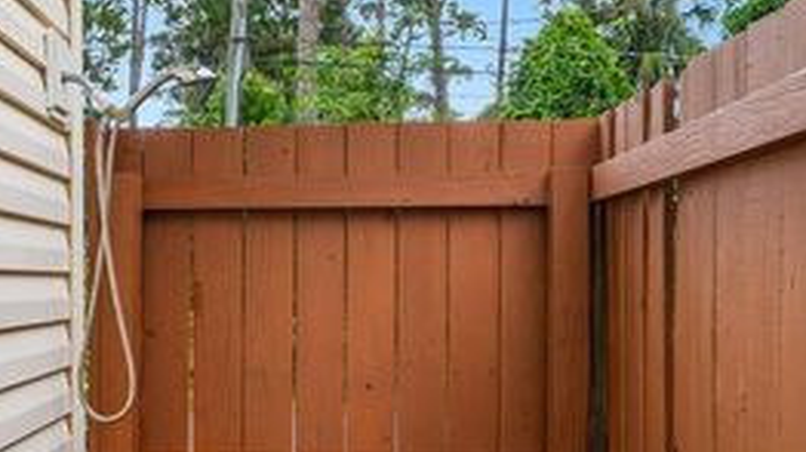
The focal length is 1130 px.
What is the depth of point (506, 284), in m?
2.263
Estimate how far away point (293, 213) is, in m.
2.277
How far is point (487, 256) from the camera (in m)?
2.264
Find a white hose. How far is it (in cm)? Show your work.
Pixel: (112, 278)
Endpoints: (106, 118), (109, 422)
Size in the image = sqrt((109 - 106)^2 + (422 - 118)^2) = 304 px
Actual size: about 60.8 cm
Depth = focal length * actual size / size in the image = 1130 * 60.8 / 304 = 226.0 cm
